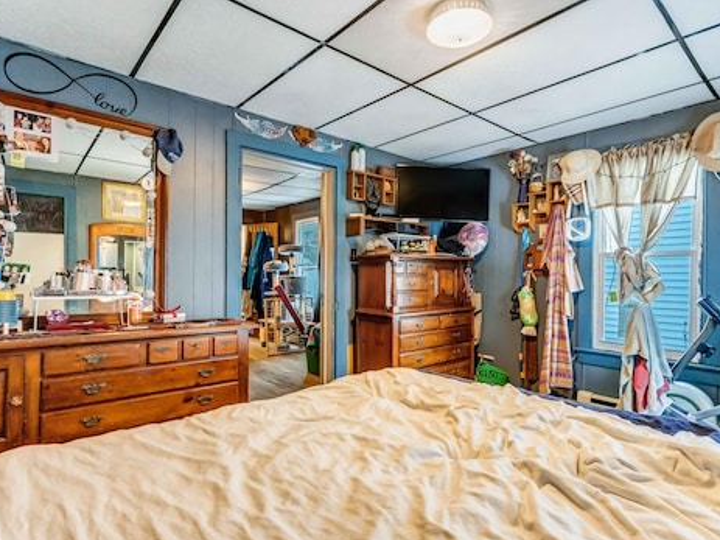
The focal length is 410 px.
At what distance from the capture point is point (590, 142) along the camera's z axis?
11.0 ft

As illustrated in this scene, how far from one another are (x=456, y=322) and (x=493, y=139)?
5.72 ft

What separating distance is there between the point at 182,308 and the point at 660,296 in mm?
3550

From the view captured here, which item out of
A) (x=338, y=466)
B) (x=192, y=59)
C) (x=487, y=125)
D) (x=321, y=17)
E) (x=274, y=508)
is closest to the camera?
(x=274, y=508)

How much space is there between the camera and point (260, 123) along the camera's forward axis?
10.9ft

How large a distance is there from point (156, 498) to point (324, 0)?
6.49ft

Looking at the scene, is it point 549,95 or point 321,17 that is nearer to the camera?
point 321,17

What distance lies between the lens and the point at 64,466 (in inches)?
45.2

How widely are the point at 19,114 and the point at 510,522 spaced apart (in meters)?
3.11

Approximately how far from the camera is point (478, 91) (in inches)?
106

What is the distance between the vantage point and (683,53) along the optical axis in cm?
215

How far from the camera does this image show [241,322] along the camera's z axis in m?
2.82

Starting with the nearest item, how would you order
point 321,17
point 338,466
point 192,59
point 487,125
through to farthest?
point 338,466 → point 321,17 → point 192,59 → point 487,125

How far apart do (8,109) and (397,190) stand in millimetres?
2760

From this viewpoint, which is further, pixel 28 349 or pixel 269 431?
pixel 28 349

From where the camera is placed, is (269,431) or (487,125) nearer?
(269,431)

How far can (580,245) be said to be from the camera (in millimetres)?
3442

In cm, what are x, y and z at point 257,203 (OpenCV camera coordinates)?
(-163, -108, 696)

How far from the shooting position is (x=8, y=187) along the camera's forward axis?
2.51 m

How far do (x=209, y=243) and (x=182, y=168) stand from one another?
537 mm

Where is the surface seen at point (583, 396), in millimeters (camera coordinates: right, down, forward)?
(1894, 1063, 3274)

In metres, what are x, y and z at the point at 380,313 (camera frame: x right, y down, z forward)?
(0.19, 0.38, 3.57)

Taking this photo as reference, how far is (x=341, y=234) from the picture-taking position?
150 inches
